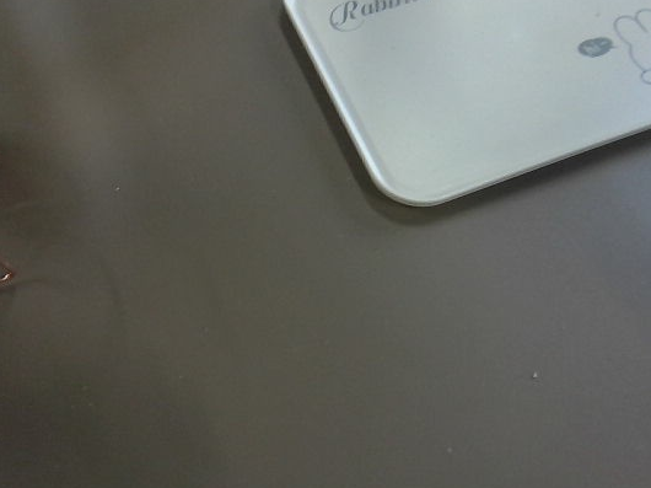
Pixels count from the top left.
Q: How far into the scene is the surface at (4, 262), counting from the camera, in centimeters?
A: 34.9
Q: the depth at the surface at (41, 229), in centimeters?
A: 35.9
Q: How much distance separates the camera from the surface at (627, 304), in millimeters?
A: 346
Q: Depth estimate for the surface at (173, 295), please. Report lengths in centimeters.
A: 34.3
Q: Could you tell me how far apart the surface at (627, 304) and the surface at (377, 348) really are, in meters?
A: 0.155
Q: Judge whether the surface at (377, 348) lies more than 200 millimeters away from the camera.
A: Yes
